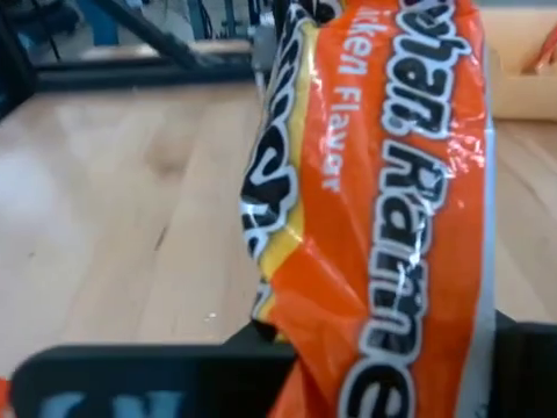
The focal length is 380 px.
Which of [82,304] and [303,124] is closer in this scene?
[303,124]

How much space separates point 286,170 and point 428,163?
26mm

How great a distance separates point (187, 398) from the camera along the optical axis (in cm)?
3.9

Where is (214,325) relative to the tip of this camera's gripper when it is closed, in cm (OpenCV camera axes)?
(-5.7, 4.8, 11.3)

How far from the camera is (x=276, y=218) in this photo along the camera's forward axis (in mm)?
68

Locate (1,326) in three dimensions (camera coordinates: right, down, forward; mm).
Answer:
(-158, 68, 231)

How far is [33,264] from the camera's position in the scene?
0.270m

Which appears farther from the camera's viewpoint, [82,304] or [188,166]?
[188,166]

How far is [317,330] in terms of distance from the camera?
0.060 metres

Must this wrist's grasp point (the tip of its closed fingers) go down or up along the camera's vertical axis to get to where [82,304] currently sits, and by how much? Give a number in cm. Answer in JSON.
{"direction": "down", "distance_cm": 3.9}

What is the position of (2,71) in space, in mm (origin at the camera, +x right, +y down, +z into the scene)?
(-319, -160, 468)

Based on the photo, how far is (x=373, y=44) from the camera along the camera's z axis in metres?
0.074

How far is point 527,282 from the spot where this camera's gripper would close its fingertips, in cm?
18.3

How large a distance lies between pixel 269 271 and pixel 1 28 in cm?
54.3

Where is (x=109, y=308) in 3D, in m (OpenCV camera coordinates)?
(-0.101, 0.060, 0.236)

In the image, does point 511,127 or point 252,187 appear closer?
point 252,187

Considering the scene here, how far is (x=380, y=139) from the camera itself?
67mm

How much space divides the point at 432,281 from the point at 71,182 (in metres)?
0.354

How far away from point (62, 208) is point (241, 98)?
0.239 metres

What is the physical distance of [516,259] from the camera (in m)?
0.240

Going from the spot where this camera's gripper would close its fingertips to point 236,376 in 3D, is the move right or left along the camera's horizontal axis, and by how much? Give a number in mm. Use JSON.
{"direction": "left", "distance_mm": 24}

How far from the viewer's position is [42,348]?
0.718 ft

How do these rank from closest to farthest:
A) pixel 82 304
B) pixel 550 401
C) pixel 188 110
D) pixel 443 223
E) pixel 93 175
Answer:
pixel 550 401 → pixel 443 223 → pixel 82 304 → pixel 93 175 → pixel 188 110

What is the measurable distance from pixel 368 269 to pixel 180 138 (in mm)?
366

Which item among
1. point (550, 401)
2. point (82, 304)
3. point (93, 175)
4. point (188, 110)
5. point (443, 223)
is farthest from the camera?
point (188, 110)

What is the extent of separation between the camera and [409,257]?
0.061m

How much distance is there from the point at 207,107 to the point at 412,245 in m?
0.424
